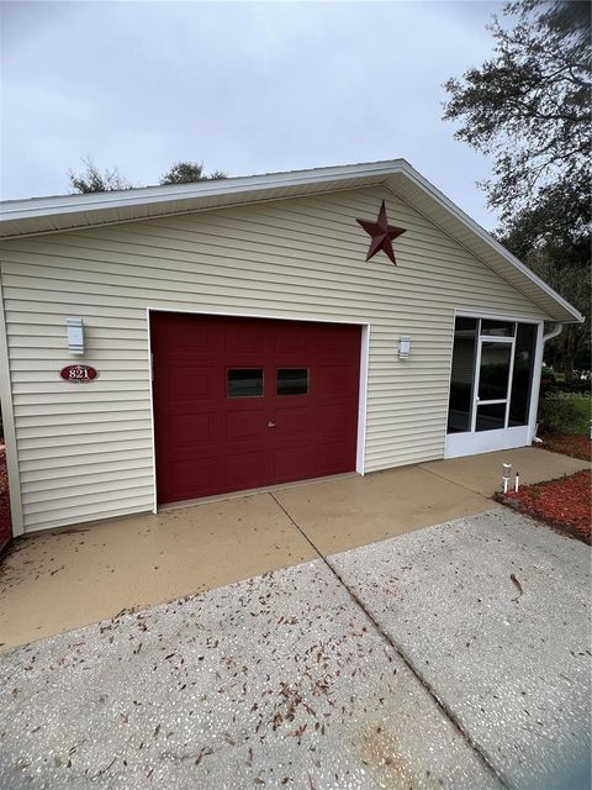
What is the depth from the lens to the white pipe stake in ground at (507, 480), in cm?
457.2
